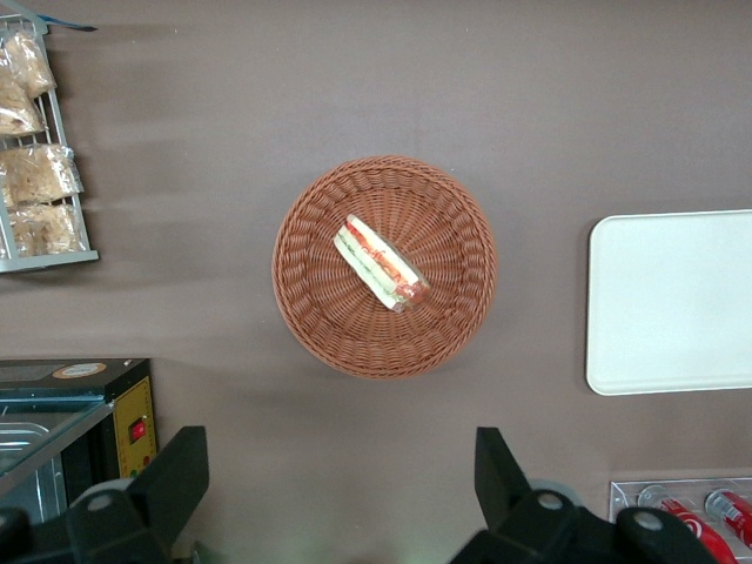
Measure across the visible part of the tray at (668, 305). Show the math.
Actual span: about 25.4 cm
Opposite edges: (668, 214), (668, 391)
Span in the image = 391 - 214 = 177 px
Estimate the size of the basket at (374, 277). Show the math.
Actual span: about 27.7 cm
Opposite edges: (305, 347), (463, 188)
Span in the image = sqrt((463 - 305)^2 + (347 - 188)^2) = 224 px
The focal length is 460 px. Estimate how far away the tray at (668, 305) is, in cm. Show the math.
Depth = focal length * actual span / span in the image = 460 * 25.4 / 177 = 66.0 cm
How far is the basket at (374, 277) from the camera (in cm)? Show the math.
Depth = focal length * actual span / span in the image = 460 * 27.7 / 224 = 56.9 cm
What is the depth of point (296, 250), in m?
0.58
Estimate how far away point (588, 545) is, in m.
0.09
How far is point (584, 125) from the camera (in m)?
0.60
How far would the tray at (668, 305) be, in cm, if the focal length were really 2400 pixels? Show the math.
Depth = focal length * actual span / span in the image = 2400 * 25.4 / 177 = 344.4 cm
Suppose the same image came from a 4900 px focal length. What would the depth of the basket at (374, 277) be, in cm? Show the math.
Depth = focal length * actual span / span in the image = 4900 * 27.7 / 224 = 605.9 cm
